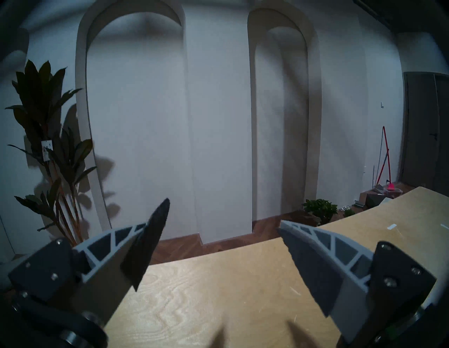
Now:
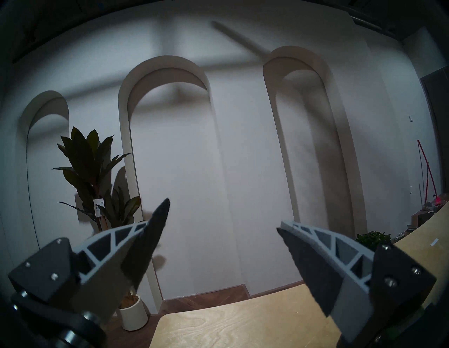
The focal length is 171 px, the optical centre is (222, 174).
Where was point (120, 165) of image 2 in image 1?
[71, 102]
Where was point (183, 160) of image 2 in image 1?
[144, 103]
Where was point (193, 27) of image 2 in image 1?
out of view
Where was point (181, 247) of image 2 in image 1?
[136, 196]
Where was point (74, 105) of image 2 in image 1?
[35, 36]
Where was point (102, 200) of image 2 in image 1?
[50, 142]
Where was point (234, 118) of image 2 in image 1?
[208, 63]
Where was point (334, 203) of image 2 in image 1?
[290, 168]
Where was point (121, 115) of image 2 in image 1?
[79, 45]
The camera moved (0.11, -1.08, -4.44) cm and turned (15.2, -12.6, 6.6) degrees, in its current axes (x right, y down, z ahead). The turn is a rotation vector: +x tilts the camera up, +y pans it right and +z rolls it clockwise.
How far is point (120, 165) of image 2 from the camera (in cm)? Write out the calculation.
Same point in image 1: (71, 102)
Lens distortion: too large to triangulate
Estimated depth: about 130.4 cm
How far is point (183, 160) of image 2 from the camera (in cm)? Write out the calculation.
Same point in image 1: (144, 103)
Lens distortion: small
With the camera's turn undone = (144, 103) rotated by (-15.2, 12.6, -6.6) degrees = (185, 161)
Disparity in x = 185 - 183 = 2 px, too small to triangulate
Estimated depth: about 155.1 cm
